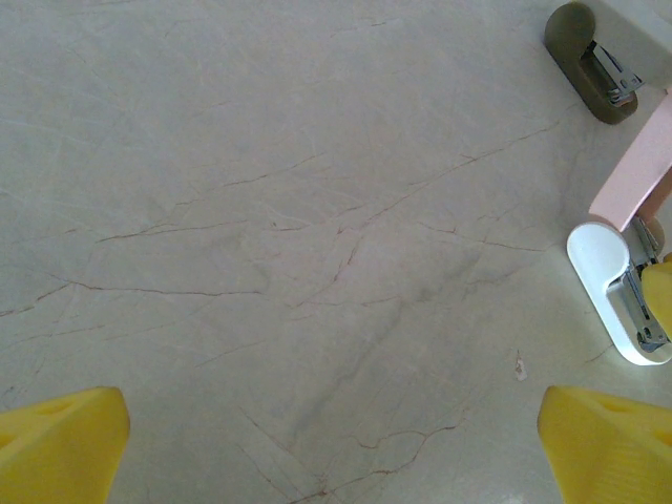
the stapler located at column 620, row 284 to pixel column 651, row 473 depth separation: 10.7 cm.
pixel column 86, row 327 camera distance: 12.6 cm.
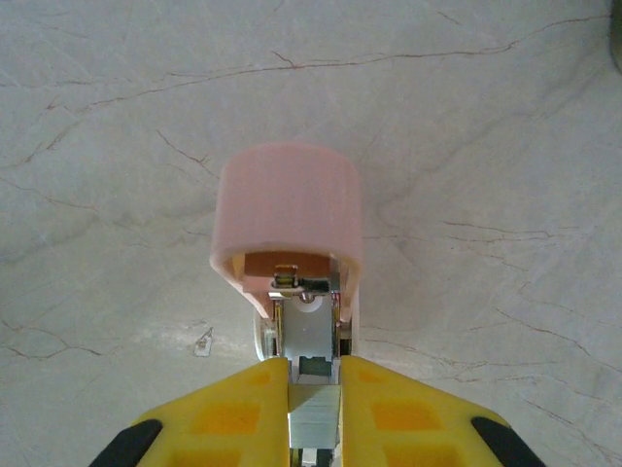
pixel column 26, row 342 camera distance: 13.2 cm.
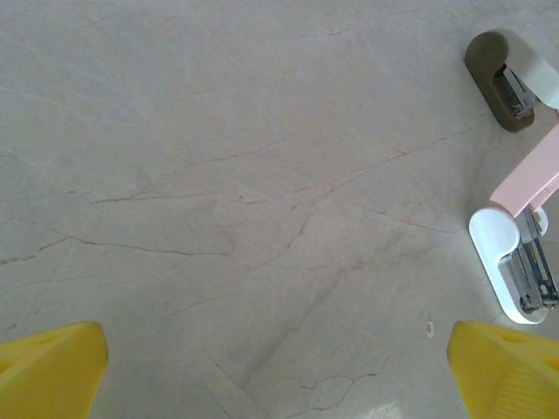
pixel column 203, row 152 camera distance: 15.2 cm.
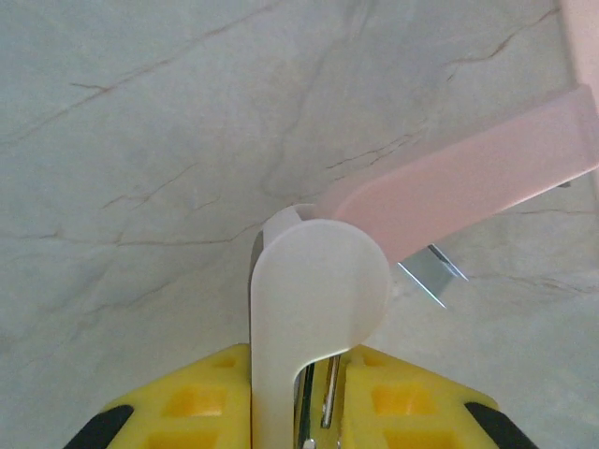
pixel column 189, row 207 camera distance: 10.3 cm.
